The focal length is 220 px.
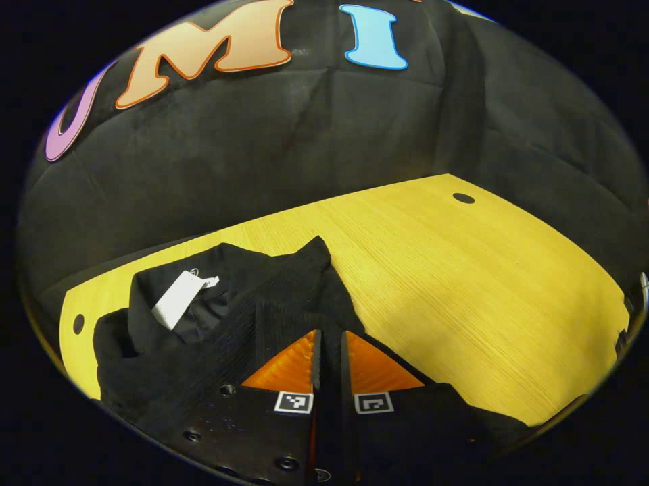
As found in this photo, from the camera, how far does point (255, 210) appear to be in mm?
392

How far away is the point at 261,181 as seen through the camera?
0.37 metres

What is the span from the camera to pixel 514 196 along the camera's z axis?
475mm

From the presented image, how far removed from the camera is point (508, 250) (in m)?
0.23

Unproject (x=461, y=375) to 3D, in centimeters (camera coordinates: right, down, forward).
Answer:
(11.0, 12.4, 11.5)

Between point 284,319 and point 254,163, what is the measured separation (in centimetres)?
30.6

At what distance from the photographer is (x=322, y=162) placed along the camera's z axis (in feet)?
1.26

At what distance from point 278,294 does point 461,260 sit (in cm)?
21.4

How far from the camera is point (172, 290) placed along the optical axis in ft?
0.67

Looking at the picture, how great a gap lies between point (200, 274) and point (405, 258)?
0.25m

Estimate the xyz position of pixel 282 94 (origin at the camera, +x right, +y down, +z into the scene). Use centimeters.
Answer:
(-7.7, -29.2, 28.2)

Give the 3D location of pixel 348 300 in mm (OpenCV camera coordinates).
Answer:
(22, 60, 191)

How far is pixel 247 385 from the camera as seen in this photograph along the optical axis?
0.07m

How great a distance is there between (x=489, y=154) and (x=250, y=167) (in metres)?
0.71

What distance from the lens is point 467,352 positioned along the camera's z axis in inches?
5.17

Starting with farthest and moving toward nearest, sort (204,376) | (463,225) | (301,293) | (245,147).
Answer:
1. (245,147)
2. (463,225)
3. (301,293)
4. (204,376)

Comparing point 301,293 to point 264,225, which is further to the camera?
point 264,225

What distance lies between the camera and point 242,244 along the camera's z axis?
11.28 inches

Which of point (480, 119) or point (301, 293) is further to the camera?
point (480, 119)

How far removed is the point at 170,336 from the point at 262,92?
16.31 inches

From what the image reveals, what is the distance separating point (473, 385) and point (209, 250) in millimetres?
340

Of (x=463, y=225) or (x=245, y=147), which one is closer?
(x=463, y=225)

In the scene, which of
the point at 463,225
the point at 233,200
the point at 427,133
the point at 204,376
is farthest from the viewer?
the point at 427,133
